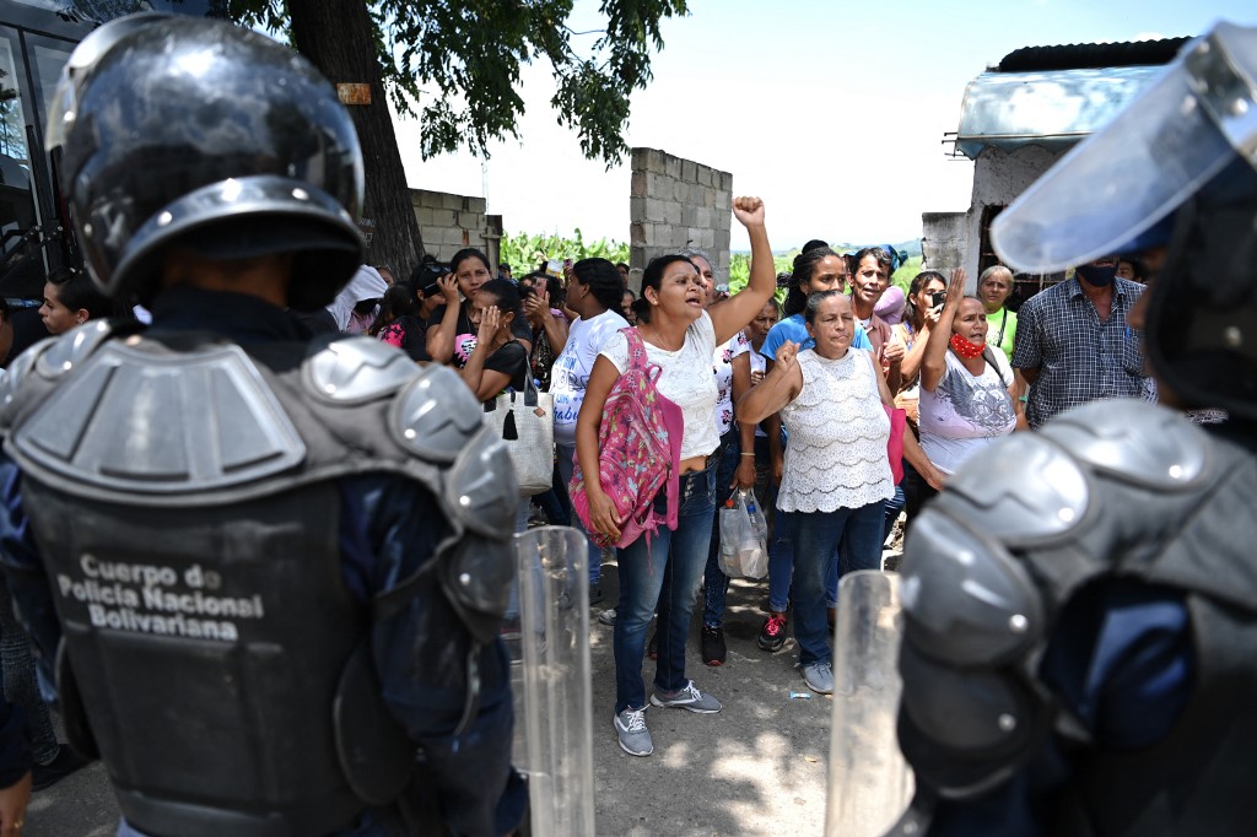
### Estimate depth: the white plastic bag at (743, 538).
roughly 13.5 feet

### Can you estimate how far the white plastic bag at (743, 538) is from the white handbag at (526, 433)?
roughly 2.7 feet

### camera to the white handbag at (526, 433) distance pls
roughly 13.5 feet

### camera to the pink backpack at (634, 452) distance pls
roughly 11.4 feet

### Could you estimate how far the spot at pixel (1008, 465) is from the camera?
roughly 5.8 feet

